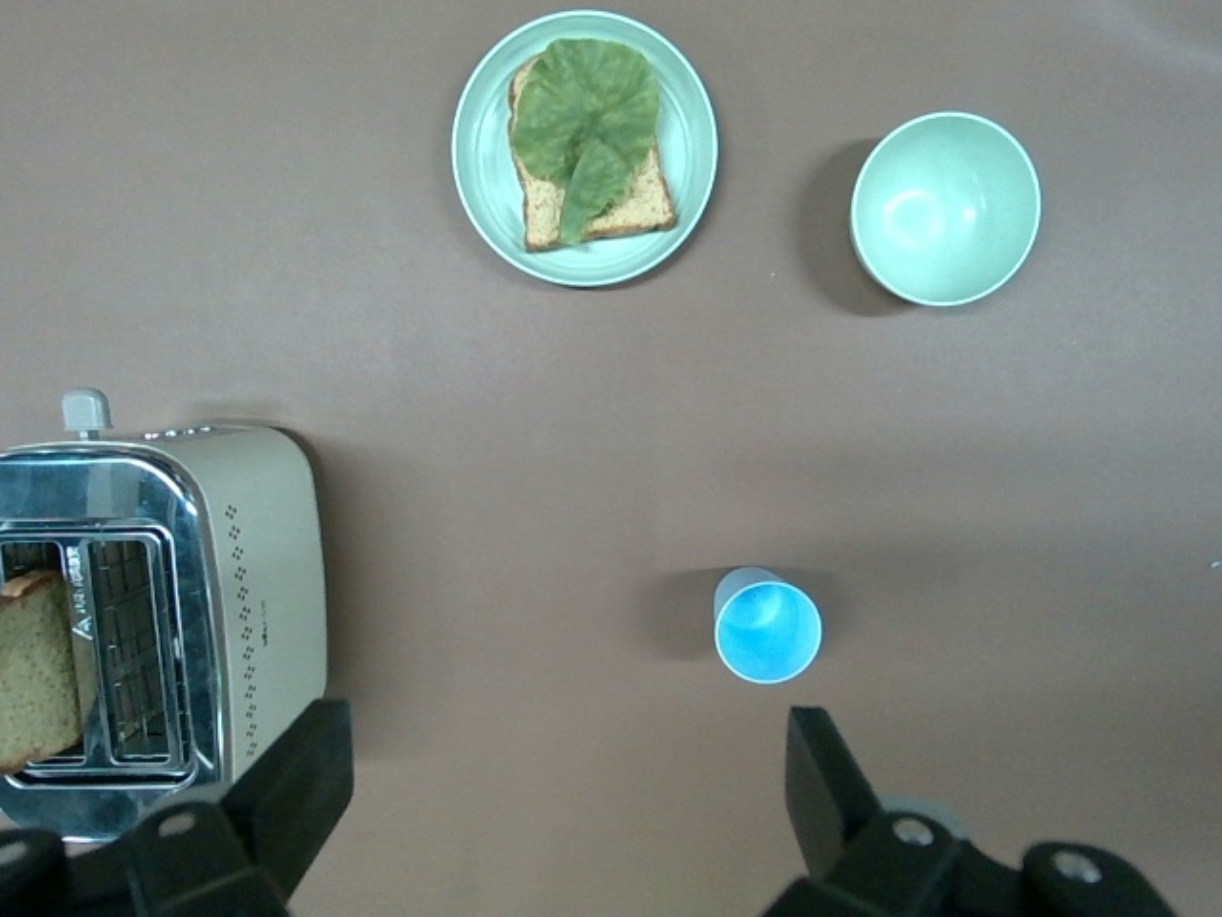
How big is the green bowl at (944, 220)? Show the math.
Physical size ≈ 13.4 cm
Edges: (945, 113), (945, 304)
Size in the image = 304 − 113 = 191 px
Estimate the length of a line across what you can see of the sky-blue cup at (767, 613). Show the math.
Physical size ≈ 8.1 cm
Edges: (767, 572), (767, 682)
Size in the image = 682 − 572 = 110 px
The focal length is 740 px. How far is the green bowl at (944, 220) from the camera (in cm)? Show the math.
Depth = focal length × physical size ÷ size in the image = 740 × 13.4 ÷ 191 = 51.9 cm
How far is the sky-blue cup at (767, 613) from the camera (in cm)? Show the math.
Depth = focal length × physical size ÷ size in the image = 740 × 8.1 ÷ 110 = 54.5 cm
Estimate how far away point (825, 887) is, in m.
0.086
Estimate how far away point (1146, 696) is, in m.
0.624
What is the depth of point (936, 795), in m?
0.637
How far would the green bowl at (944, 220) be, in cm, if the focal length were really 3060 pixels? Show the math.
Depth = focal length × physical size ÷ size in the image = 3060 × 13.4 ÷ 191 = 214.7 cm
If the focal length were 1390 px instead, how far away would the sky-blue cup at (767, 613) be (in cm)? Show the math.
Depth = focal length × physical size ÷ size in the image = 1390 × 8.1 ÷ 110 = 102.4 cm
